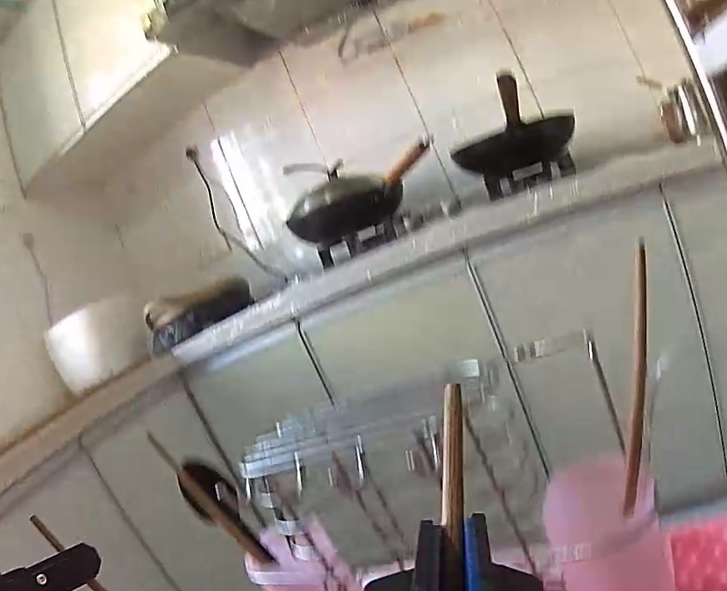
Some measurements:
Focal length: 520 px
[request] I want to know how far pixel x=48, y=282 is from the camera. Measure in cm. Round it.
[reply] 155 cm or so.
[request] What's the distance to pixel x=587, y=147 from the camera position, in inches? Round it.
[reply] Roughly 53 in.
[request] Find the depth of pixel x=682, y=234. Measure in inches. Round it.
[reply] Somewhere near 32 in.
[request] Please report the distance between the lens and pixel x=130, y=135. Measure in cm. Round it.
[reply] 165 cm from the camera.
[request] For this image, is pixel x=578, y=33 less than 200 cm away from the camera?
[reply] Yes.
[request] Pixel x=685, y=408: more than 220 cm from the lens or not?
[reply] No.
